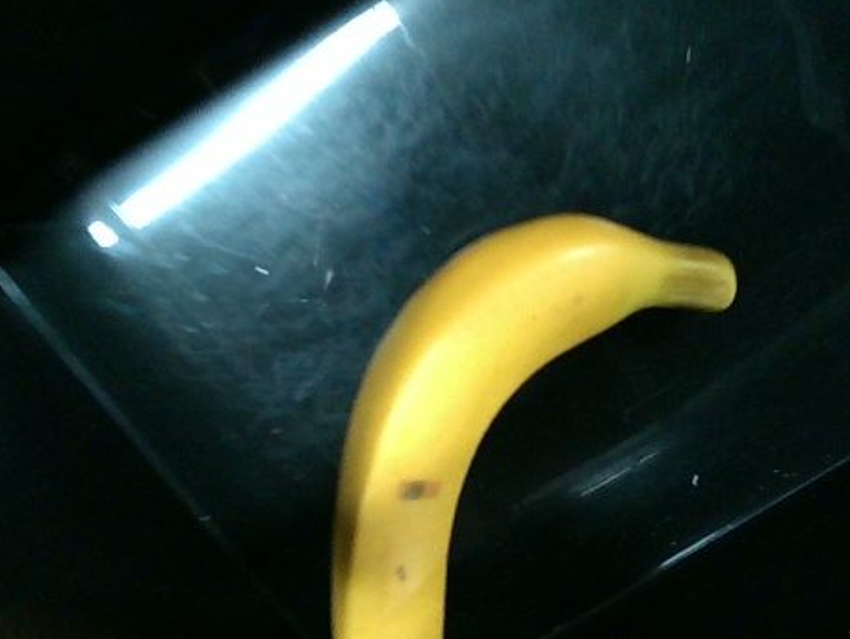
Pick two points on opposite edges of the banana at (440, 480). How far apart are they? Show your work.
Real size ≈ 14.4 cm
Edges: (332, 631), (623, 227)
Size in pixels = sqrt((623 - 332)^2 + (631 - 227)^2) = 498 px
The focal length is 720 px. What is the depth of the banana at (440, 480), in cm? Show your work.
Depth = focal length * real size / size in pixels = 720 * 14.4 / 498 = 20.8 cm
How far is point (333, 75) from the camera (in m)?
0.20
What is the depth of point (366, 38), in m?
0.20
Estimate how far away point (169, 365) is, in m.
0.22
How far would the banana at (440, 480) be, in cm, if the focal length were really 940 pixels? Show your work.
Depth = focal length * real size / size in pixels = 940 * 14.4 / 498 = 27.2 cm
